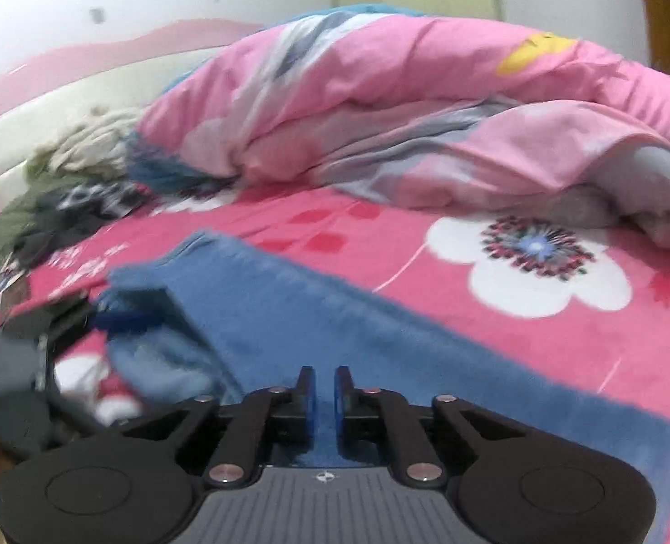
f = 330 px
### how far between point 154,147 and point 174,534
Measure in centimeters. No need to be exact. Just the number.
61

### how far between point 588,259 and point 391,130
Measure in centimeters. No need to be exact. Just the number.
30

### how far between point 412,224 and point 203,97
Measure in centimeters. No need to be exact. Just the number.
38

